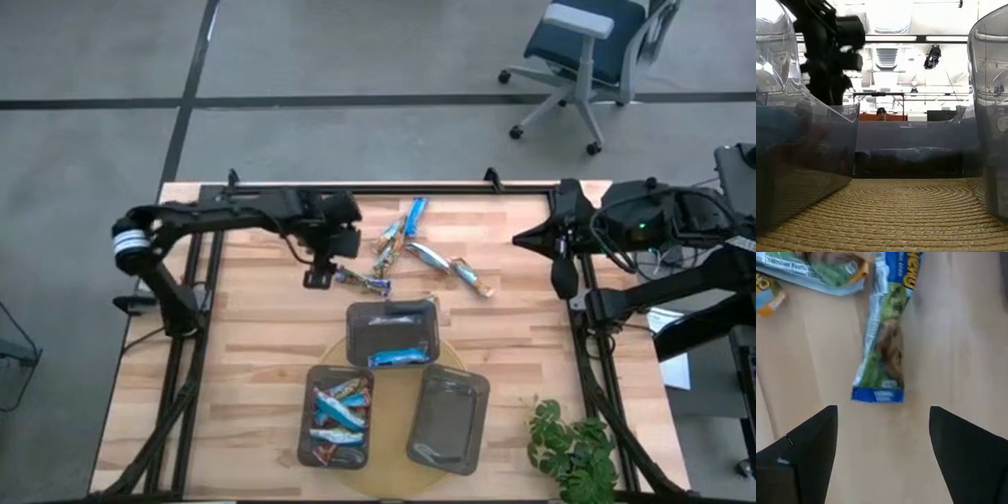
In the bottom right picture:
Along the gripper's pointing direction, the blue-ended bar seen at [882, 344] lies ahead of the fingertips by 6.7 centimeters.
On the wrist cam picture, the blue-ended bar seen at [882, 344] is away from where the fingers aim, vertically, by 1.9 centimeters up.
